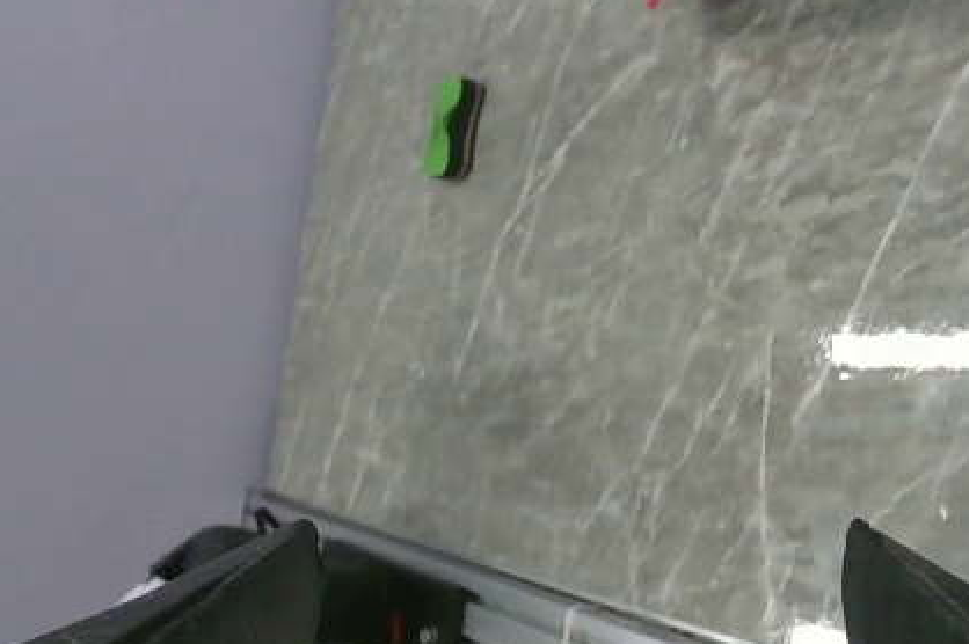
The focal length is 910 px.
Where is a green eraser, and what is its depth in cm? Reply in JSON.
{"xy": [460, 98], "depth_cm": 65.4}
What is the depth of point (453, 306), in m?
0.654
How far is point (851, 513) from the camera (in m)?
0.393
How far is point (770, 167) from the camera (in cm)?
45.1
